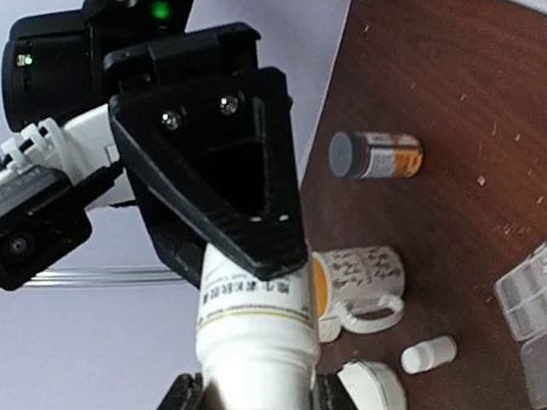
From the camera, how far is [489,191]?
38.4cm

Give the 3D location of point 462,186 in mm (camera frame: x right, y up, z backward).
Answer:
(209, 19, -420)

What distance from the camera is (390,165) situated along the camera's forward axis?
0.460 meters

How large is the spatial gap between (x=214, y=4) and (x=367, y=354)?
1.986 ft

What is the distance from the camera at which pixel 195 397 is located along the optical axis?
84 mm

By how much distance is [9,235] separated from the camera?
0.132 m

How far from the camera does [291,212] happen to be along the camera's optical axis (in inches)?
4.52

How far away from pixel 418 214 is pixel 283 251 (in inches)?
16.68

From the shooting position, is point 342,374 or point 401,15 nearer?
point 401,15

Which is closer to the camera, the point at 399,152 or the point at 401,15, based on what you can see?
the point at 399,152

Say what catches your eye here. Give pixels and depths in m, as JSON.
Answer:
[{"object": "small white bottle", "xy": [428, 353], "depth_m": 0.413}]

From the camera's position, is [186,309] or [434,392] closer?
[434,392]

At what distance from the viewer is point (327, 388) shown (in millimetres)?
86

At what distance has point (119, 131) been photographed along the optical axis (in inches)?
5.05

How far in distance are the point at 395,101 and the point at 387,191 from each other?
0.123 meters

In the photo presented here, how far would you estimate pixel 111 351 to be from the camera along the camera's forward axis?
747 mm

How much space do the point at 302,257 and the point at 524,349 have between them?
356 millimetres

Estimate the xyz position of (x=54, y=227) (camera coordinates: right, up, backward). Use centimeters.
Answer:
(-8.7, -1.0, -14.7)
